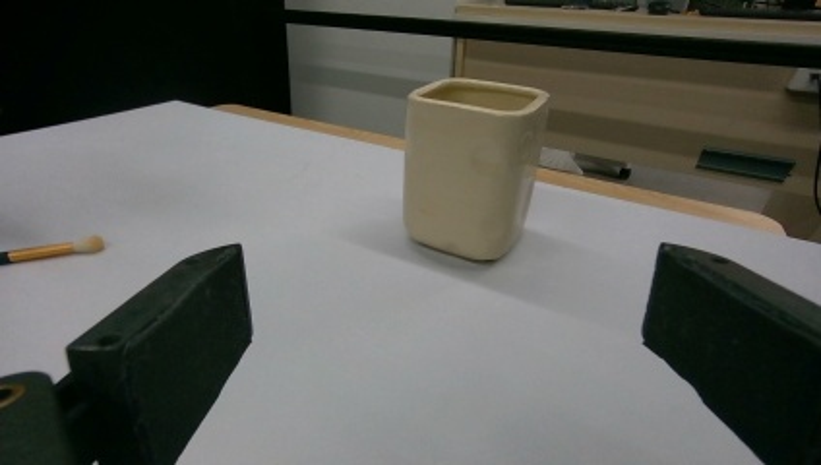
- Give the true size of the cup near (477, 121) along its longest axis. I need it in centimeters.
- That's around 12.8 cm.
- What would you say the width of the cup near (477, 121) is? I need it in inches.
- 3.4 in
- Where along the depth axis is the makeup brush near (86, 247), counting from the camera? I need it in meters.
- The depth is 0.290 m.
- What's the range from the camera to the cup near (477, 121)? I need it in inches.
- Somewhere near 9.6 in.
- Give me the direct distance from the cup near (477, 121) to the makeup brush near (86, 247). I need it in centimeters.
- Approximately 27.8 cm.
